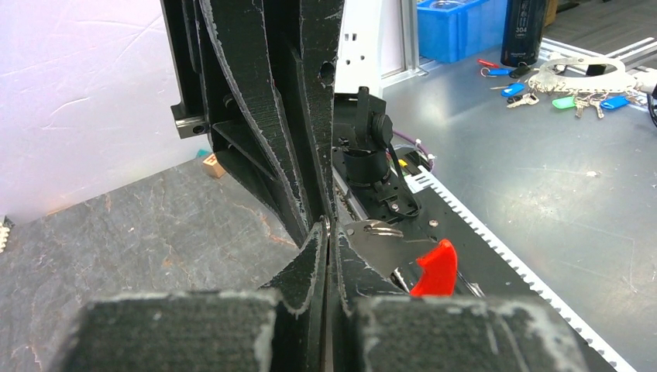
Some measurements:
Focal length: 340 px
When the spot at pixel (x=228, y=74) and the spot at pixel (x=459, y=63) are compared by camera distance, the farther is the spot at pixel (x=459, y=63).
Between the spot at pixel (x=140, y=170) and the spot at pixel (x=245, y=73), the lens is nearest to the spot at pixel (x=245, y=73).
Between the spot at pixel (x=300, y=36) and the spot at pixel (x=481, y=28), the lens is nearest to the spot at pixel (x=300, y=36).
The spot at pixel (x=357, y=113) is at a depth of 405 mm.
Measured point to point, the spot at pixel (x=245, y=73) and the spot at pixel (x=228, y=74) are 6 mm apart.
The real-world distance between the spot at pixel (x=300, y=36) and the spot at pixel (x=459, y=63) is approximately 698 mm.
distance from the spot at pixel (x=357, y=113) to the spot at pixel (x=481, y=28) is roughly 489 mm
